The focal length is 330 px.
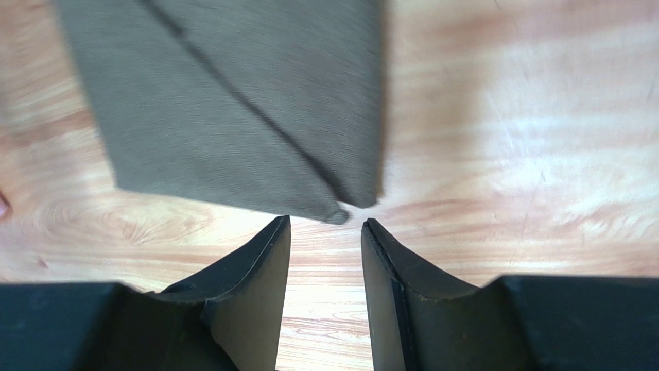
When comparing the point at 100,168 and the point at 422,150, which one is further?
the point at 100,168

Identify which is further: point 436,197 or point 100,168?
point 100,168

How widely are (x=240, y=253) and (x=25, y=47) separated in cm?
31.8

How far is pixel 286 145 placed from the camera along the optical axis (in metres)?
0.205

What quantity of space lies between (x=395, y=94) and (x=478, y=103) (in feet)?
0.139

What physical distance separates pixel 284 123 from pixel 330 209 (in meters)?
0.061

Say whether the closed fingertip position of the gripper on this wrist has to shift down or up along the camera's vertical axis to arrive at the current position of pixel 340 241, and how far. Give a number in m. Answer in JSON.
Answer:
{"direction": "down", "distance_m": 0.023}

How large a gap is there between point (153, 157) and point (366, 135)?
17.5 centimetres

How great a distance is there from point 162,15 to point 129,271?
265 millimetres

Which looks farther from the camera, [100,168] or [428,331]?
[100,168]

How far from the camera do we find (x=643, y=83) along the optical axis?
142 mm

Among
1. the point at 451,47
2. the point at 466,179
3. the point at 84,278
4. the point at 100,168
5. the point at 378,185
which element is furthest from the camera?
the point at 84,278

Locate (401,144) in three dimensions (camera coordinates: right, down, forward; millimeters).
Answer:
(44, -23, 191)

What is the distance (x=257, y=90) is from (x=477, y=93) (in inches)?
4.93

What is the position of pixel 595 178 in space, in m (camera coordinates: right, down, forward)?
(0.133, -0.003, 0.161)

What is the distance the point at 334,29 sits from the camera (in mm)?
173

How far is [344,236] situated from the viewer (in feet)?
0.754

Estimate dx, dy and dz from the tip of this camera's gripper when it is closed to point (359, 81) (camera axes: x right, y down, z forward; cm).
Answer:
(1.9, -7.1, 2.4)

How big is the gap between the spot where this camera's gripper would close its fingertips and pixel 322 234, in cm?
8.9

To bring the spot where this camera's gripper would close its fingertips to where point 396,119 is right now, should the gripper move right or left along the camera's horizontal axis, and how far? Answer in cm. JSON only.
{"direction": "right", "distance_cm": 4.1}

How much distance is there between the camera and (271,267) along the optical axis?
0.100 m

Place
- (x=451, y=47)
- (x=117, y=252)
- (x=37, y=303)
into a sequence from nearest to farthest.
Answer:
(x=37, y=303) < (x=451, y=47) < (x=117, y=252)

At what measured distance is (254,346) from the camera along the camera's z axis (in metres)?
0.079

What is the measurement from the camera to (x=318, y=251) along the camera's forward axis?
243 millimetres

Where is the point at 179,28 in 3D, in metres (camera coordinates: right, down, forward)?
(-0.094, -0.101, 0.212)

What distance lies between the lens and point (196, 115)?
8.98 inches

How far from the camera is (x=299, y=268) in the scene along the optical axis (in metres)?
0.257
